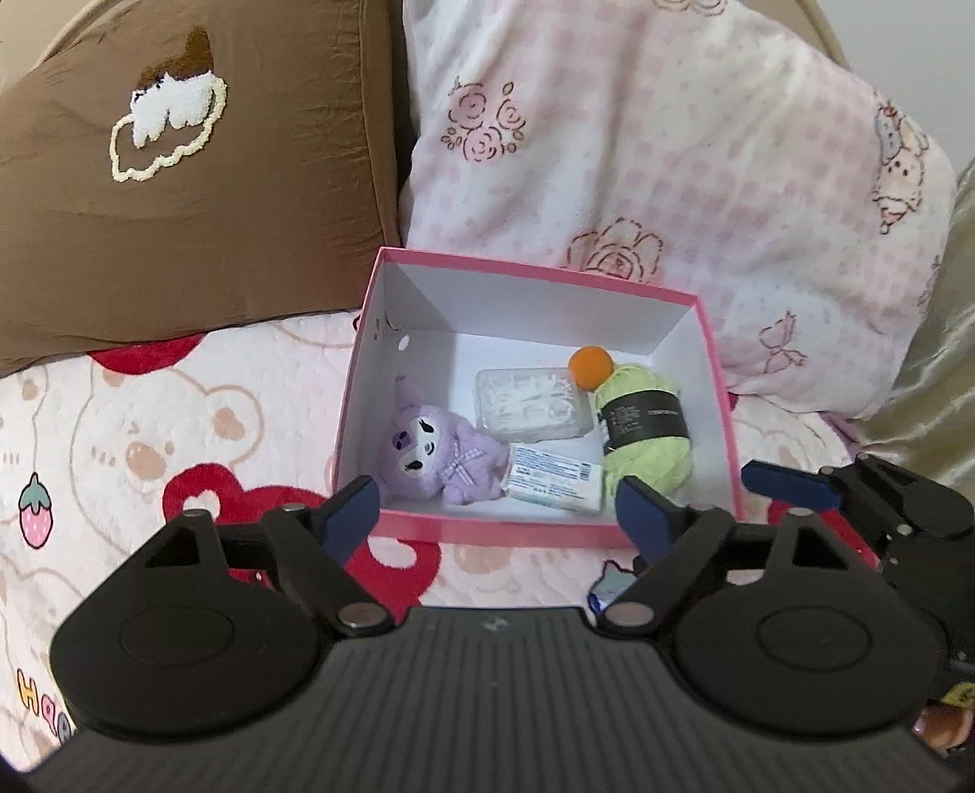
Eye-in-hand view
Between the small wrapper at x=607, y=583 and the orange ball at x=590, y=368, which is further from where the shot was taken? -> The orange ball lies farther out.
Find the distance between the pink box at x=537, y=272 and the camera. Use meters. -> Looks like 0.357 m.
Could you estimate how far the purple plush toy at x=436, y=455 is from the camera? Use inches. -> 13.4 in, roughly.
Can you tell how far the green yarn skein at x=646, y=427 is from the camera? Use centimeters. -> Depth: 34.5 cm.
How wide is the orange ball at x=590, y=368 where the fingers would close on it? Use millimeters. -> 39 mm or so.
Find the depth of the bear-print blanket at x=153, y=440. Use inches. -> 12.9 in.
